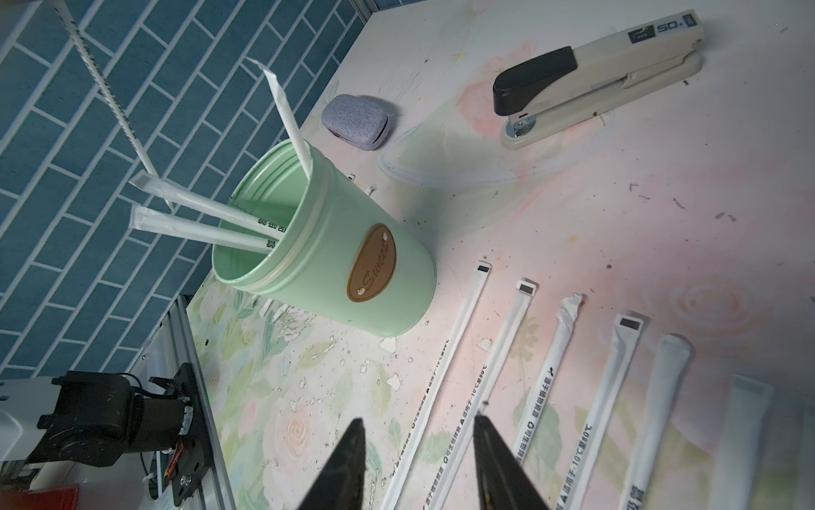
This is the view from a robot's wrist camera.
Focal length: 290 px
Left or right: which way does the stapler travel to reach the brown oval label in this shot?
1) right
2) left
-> 2) left
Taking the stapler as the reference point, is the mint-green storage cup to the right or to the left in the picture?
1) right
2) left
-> 2) left
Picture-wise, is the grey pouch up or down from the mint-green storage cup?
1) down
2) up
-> 2) up
